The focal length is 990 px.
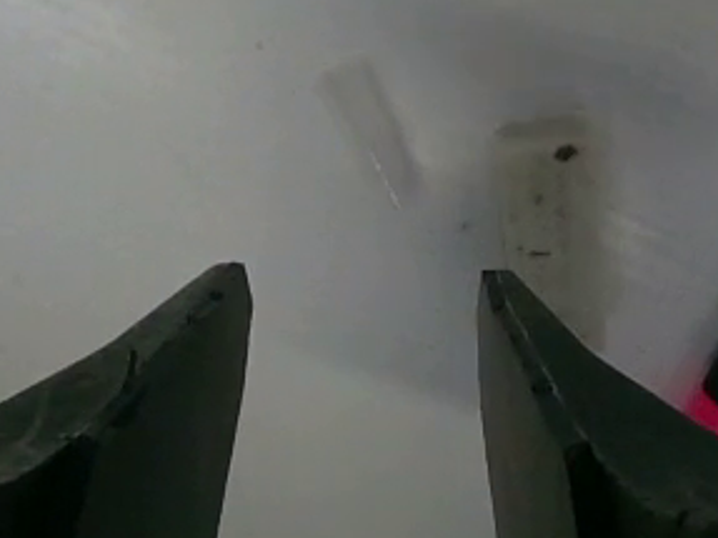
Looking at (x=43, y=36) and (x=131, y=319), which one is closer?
(x=43, y=36)

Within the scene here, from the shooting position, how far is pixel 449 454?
0.25 m

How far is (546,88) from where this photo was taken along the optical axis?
0.20 metres

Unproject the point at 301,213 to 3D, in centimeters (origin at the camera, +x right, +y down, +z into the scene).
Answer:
(-1.2, -1.2, 21.7)

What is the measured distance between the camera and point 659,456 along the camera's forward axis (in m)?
0.08

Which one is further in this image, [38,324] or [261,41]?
[38,324]

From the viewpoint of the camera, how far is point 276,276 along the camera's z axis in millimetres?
226

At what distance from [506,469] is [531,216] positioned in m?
0.10

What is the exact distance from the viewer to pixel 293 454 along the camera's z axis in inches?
10.01

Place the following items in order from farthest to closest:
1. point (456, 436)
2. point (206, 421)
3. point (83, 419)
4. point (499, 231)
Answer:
point (456, 436), point (499, 231), point (206, 421), point (83, 419)

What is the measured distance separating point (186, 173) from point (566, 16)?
0.284 feet

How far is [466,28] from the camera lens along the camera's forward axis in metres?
0.19

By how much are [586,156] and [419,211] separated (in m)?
0.04

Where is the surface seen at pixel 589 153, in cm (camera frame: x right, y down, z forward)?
(4.6, -2.3, 19.3)

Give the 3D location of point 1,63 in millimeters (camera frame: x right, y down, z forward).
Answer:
(-73, -42, 201)

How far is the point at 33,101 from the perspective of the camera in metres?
0.20

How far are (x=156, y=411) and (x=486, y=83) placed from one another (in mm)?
121

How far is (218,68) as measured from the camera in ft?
0.65

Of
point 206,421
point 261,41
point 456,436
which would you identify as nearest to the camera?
point 206,421

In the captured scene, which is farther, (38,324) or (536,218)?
(38,324)

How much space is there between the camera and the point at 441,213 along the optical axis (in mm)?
215

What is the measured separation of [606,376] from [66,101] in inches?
5.63

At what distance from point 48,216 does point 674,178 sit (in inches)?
5.39
